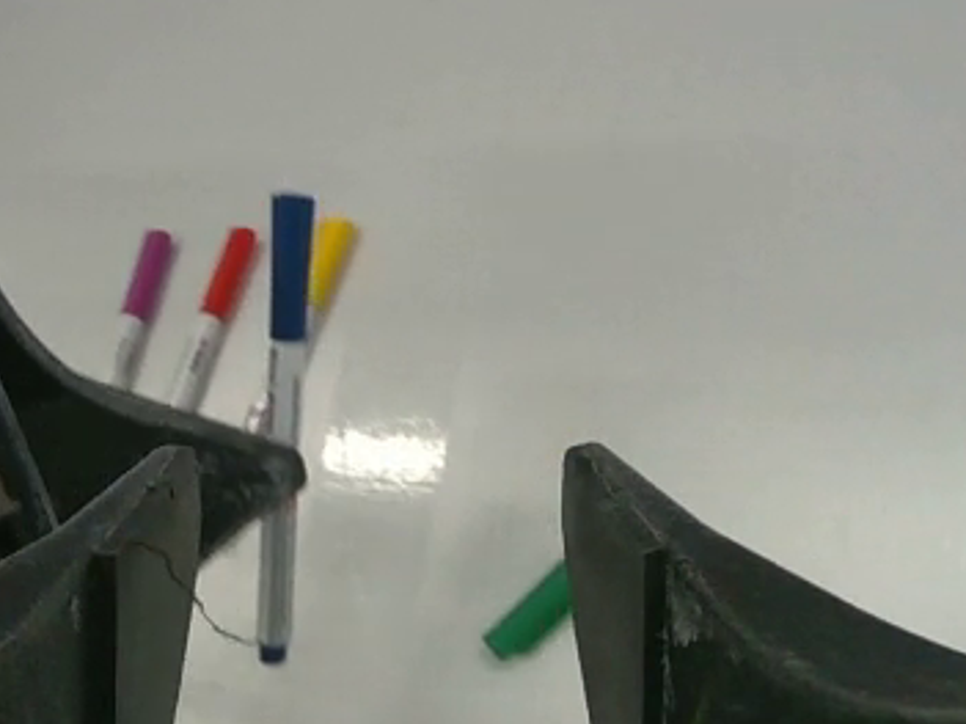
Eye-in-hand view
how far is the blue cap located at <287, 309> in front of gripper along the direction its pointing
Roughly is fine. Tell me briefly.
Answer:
Estimated 12 centimetres.
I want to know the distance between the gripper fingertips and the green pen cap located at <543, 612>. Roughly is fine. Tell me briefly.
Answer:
Something like 22 centimetres.
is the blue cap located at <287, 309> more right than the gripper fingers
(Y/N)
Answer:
N
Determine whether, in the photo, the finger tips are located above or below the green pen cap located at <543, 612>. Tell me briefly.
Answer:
In the photo, the finger tips are above the green pen cap located at <543, 612>.
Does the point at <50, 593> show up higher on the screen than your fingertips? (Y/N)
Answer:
N.
